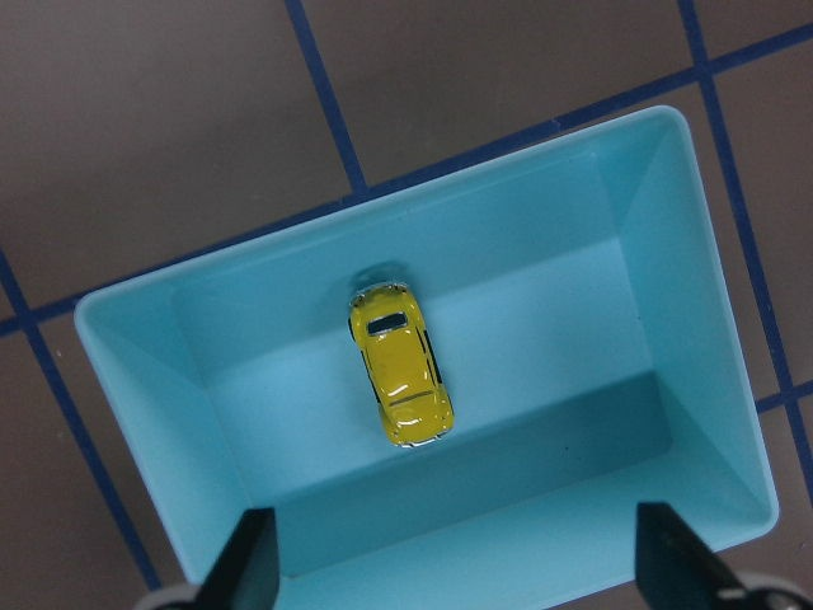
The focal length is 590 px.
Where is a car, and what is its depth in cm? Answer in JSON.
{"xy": [388, 327], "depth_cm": 36.8}
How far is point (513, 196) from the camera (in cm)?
39.3
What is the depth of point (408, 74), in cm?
38.2
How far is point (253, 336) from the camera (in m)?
0.399
